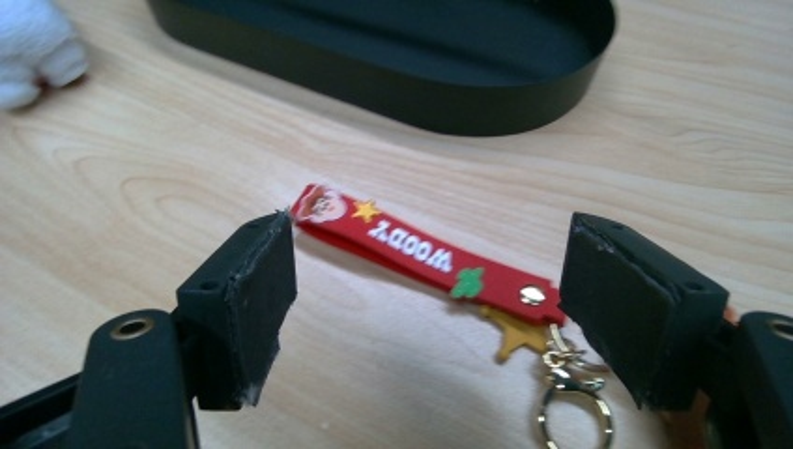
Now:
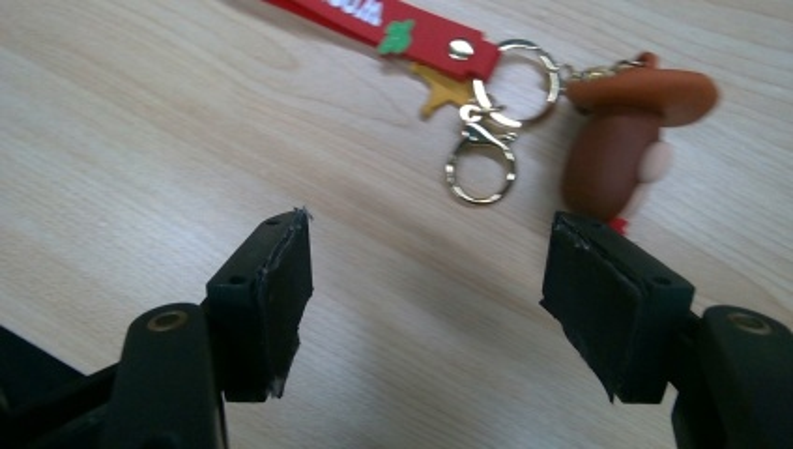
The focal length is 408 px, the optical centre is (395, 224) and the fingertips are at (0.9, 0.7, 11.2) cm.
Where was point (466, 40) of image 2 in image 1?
[536, 287]
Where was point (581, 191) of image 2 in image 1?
out of view
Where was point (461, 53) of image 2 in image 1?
[532, 299]
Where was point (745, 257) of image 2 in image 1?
out of view
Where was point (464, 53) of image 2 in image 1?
[535, 299]
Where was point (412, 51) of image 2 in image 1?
[484, 295]
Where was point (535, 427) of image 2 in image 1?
out of view
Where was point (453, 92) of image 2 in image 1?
[528, 335]
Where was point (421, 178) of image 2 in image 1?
[508, 432]
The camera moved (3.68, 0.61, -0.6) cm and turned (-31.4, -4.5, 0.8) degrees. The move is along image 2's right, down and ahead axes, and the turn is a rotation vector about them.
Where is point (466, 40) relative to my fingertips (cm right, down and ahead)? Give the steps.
In image 1: (536, 287)
Lens distortion: small
With the camera's turn undone = (536, 287) rotated by (31.4, 4.5, -0.8) degrees = (585, 50)
Shift in x = 585 - 466 = 119 px
Pixels from centre = 585 - 395 = 190 px
Depth = (focal length * move right - pixels from centre * move ahead) / shift = (408 * 3.68 - 190 * (-0.6)) / 119 = (1501.44 - (-114)) / 119 = 1615.44 / 119 = 13.6 cm
Right of the camera = (x - centre x) * depth / focal length = (466 - 395) * 13.6 / 408 = 2.4 cm
Down from the camera = (y - centre y) * depth / focal length = (40 - 224) * 13.6 / 408 = -6.1 cm
From the fingertips = (right, down, depth) - fingertips = (2.4, -6.1, 13.6) - (0.9, 0.7, 11.2) = (1.5, -6.8, 2.4) cm
Between the fingers? no
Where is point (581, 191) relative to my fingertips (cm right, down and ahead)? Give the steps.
In image 1: out of view, so can't triangulate
Estimated depth ≈ 11.9 cm
Right of the camera = (x - centre x) * depth / focal length = (581 - 395) * 11.9 / 408 = 5.4 cm
Down from the camera = (y - centre y) * depth / focal length = (191 - 224) * 11.9 / 408 = -1.0 cm
From the fingertips = (right, down, depth) - fingertips = (5.4, -1.0, 11.9) - (0.9, 0.7, 11.2) = (4.5, -1.7, 0.7) cm
Between the fingers? maybe
